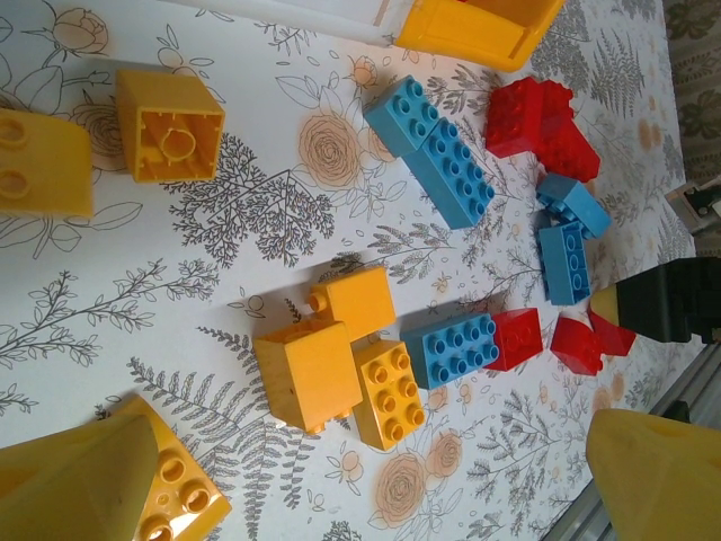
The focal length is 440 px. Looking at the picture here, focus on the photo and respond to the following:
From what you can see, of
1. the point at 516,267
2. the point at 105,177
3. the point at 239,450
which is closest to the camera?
the point at 105,177

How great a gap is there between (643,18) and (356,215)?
541 mm

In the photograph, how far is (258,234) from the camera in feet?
0.678

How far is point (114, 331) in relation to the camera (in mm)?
167

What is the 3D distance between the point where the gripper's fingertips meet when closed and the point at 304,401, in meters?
0.094

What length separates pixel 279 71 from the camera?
0.218 m

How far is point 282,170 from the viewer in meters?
0.216

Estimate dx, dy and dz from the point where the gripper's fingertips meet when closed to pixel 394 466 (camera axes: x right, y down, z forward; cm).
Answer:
(1.6, 7.8, 15.8)

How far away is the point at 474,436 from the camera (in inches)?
11.68

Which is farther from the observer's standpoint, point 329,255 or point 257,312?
point 329,255

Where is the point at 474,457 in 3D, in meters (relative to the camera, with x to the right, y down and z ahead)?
(0.075, 0.126, 0.295)

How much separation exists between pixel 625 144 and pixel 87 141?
51.9 centimetres

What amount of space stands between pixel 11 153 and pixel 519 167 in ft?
1.050

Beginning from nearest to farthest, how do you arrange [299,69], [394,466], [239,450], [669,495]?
[669,495] < [239,450] < [299,69] < [394,466]

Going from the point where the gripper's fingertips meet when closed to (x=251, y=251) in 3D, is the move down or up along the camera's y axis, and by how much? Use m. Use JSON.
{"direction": "up", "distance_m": 0.043}

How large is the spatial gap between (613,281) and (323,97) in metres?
0.362

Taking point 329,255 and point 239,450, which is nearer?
point 239,450

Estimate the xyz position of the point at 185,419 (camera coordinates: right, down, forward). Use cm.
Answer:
(-7.5, 6.2, 18.2)

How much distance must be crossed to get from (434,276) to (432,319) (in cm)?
2.7

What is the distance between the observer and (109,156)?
0.169m

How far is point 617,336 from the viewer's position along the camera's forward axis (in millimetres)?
384

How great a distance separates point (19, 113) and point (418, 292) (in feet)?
0.672

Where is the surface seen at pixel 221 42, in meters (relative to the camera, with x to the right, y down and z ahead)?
(-0.066, -0.105, 0.200)

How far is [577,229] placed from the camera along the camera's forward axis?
1.163 ft

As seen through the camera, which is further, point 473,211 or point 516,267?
point 516,267

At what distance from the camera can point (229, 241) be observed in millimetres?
198

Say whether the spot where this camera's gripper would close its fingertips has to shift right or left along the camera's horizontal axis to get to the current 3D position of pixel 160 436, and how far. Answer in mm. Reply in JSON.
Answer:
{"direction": "left", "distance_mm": 76}
